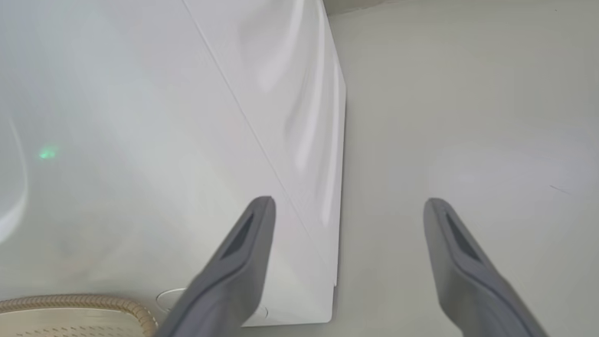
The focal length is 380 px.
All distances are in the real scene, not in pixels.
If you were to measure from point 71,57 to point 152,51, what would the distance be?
0.118 feet

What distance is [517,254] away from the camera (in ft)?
1.35

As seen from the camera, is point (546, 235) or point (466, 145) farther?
point (466, 145)

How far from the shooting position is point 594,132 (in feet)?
1.60

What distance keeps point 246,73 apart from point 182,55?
73 mm

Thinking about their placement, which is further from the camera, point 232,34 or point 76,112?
point 232,34

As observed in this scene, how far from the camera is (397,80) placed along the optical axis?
2.326 feet

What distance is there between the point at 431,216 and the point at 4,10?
7.36 inches

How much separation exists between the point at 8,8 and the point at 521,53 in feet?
2.38

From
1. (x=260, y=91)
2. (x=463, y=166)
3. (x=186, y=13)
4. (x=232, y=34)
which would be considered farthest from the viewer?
(x=463, y=166)

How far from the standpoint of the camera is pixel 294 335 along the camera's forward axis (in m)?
0.43

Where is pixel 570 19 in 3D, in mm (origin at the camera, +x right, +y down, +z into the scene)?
(520, -289, 673)

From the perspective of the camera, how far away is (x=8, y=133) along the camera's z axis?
9.72 inches

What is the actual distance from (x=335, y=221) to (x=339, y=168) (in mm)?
104

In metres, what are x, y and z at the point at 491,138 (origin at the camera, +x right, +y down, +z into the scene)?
(0.288, -0.046, 0.542)

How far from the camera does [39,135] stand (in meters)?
0.22

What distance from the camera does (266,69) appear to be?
30.5cm

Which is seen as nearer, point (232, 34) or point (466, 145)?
point (232, 34)

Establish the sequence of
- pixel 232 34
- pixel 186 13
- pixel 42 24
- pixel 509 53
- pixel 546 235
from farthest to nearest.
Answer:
pixel 509 53, pixel 546 235, pixel 232 34, pixel 186 13, pixel 42 24

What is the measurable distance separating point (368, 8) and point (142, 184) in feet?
2.81

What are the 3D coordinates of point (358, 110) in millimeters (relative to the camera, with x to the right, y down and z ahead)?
(107, -106, 685)

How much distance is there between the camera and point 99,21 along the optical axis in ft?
0.53

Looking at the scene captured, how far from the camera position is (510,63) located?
2.102ft
